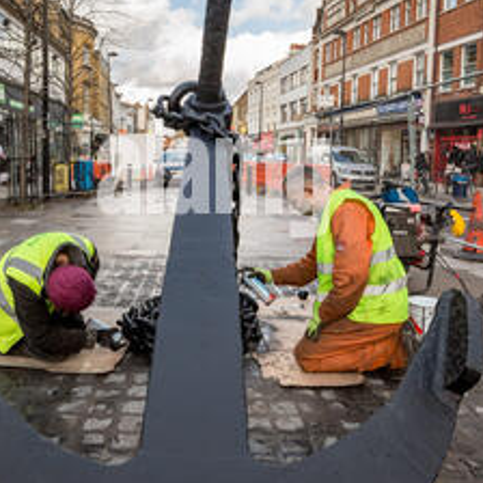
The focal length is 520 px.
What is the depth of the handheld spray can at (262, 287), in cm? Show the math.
Endpoints: (243, 271), (274, 302)
Physical size ≈ 29.3 cm
Size in the image = √((274 - 243)² + (302 - 271)²) = 44 px
Distance = focal length × physical size / size in the image = 520 × 29.3 / 44 = 346.3 cm
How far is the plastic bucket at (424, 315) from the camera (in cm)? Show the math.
Endpoints: (429, 295), (419, 335)
Physical size ≈ 32.5 cm
Size in the image = √((429 - 419)² + (335 - 295)²) = 41 px
Distance = focal length × physical size / size in the image = 520 × 32.5 / 41 = 412.2 cm
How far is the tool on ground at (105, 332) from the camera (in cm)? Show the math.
Endpoints: (86, 331), (125, 340)
Physical size ≈ 29.4 cm
Size in the image = √((125 - 86)² + (340 - 331)²) = 40 px
Distance = focal length × physical size / size in the image = 520 × 29.4 / 40 = 382.2 cm
